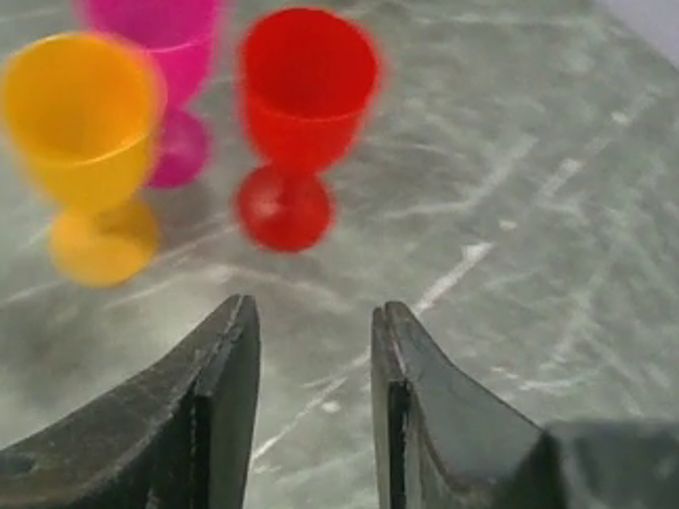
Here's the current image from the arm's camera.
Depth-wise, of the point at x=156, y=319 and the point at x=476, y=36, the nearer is the point at x=156, y=319.
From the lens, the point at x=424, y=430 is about 87 millimetres away.
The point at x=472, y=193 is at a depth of 637 millimetres.
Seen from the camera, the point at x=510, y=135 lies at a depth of 665 millimetres.
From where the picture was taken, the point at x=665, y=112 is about 700 millimetres away.
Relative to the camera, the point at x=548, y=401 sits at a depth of 576 millimetres.
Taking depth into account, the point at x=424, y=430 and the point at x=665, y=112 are 685 millimetres apart.
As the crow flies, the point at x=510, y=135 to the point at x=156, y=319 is 316 millimetres.
